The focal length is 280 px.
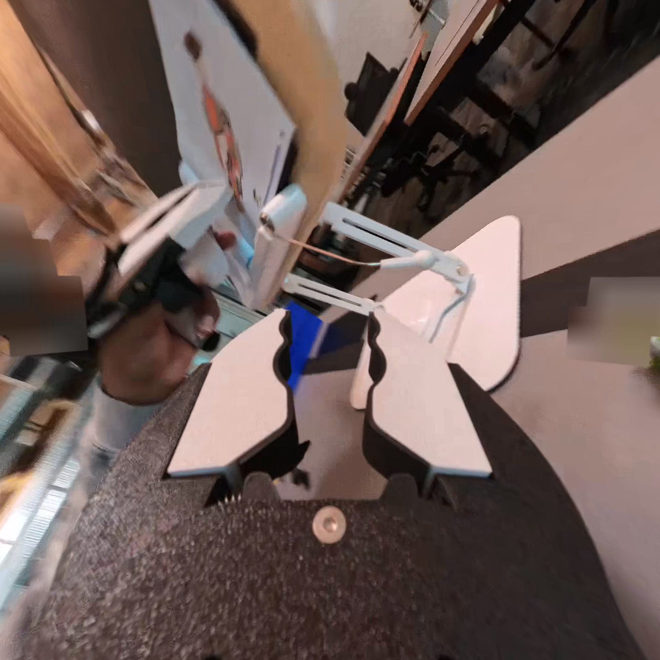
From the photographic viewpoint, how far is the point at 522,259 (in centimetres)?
20.7

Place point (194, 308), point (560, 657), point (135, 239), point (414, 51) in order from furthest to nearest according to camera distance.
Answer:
point (414, 51) > point (194, 308) > point (135, 239) > point (560, 657)

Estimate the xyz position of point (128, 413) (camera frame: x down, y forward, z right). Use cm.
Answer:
(7.2, 23.8, -17.3)

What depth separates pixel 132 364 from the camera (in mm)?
222

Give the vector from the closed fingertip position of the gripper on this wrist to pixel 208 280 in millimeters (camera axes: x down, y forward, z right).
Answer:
(-30, 70, -94)

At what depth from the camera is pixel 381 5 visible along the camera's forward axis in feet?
10.062

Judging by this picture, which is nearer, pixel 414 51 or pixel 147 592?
pixel 147 592

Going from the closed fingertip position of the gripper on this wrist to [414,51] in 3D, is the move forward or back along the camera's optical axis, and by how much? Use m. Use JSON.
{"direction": "forward", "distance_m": 1.324}

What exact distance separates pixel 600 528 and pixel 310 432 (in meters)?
0.390

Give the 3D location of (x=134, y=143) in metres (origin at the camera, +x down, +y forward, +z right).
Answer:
(-0.190, 0.283, -0.200)

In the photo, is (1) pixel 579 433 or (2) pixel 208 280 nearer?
(1) pixel 579 433

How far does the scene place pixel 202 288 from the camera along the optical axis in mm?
225

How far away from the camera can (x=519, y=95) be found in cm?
182.3

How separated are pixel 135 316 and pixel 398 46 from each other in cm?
468.5

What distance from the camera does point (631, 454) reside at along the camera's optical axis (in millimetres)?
109

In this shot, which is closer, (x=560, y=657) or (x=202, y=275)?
(x=560, y=657)

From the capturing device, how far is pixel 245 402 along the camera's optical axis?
7.8 cm

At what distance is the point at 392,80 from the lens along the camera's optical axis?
1880 millimetres

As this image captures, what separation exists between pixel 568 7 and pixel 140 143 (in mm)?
2955

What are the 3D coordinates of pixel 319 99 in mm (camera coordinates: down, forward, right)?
(-88, 106, -4)

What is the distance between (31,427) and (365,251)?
5.115 meters

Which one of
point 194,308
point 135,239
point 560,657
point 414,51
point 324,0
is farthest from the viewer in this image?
point 324,0

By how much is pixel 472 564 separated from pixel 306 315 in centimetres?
70.5

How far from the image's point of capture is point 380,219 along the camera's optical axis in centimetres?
388.6

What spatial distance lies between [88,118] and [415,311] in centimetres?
438.3

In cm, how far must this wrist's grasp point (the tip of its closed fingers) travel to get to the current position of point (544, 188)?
21.4

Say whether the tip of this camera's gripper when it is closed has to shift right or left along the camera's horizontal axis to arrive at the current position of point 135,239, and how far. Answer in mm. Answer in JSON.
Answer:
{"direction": "left", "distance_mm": 140}
